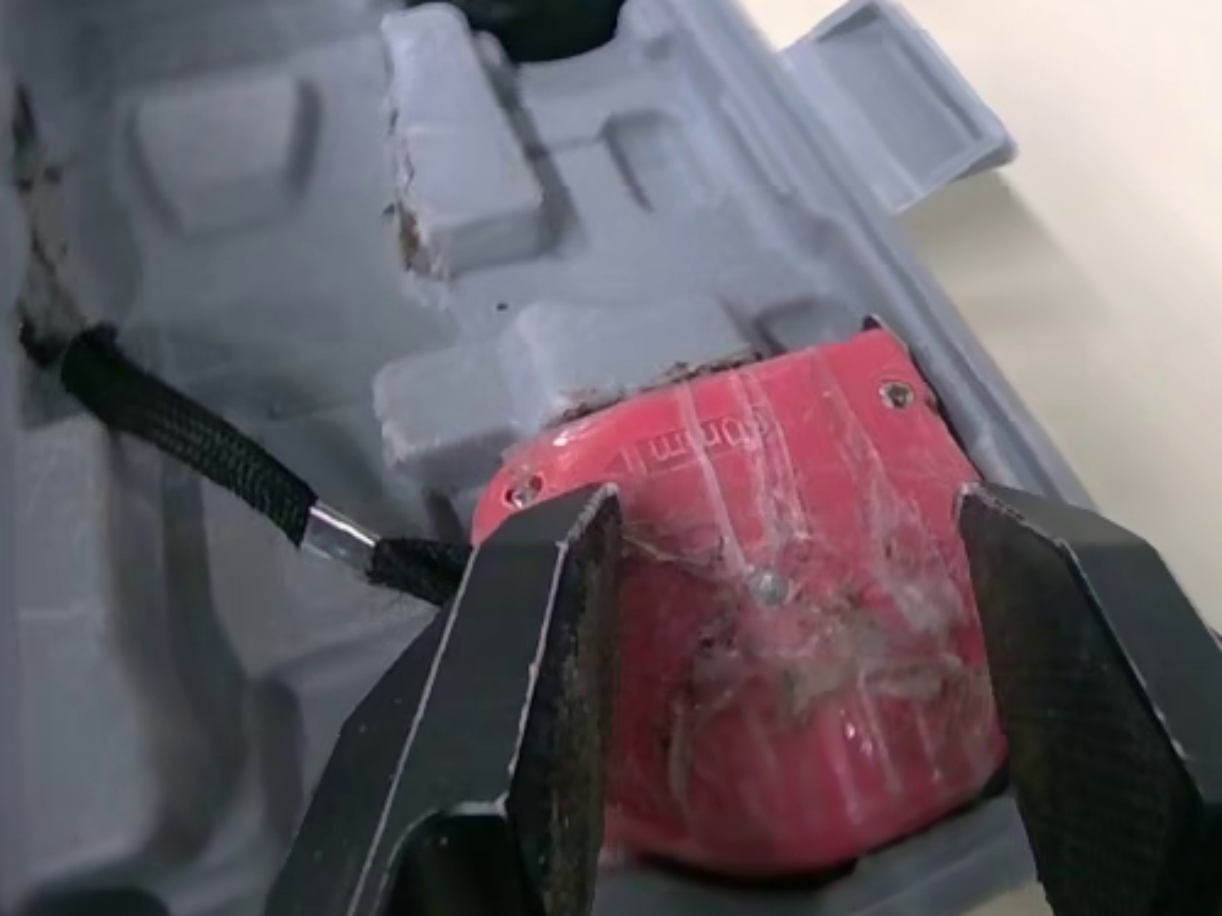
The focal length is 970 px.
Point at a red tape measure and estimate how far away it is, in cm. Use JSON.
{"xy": [770, 679], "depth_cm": 9.6}
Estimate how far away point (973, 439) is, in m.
0.120
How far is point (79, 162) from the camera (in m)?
0.145
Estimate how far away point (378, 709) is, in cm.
6.4
